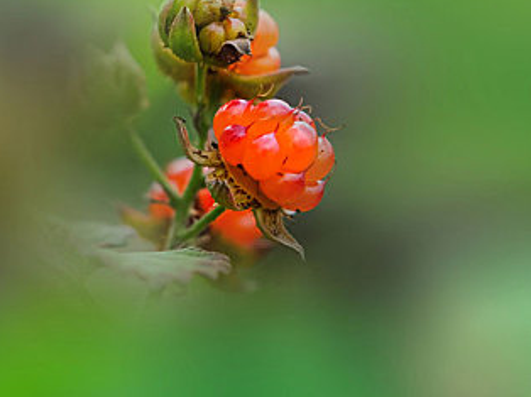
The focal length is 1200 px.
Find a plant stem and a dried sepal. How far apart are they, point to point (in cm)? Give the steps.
Plant stem: at (197, 173), depth ≈ 12.8 cm
Dried sepal: at (259, 81), depth ≈ 12.7 cm
Offset across the image ≈ 1.2 cm
Depth offset = 12.8 − 12.7 = 0.1 cm
Total distance = √(offset across the image² + depth offset²) = √(1.2² + 0.1²) = 1.2 cm
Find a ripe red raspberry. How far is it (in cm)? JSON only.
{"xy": [276, 151], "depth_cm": 11.4}
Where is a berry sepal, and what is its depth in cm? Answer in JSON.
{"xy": [239, 191], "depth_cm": 11.9}
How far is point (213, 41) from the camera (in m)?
0.120
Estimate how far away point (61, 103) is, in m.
0.155
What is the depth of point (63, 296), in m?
0.111
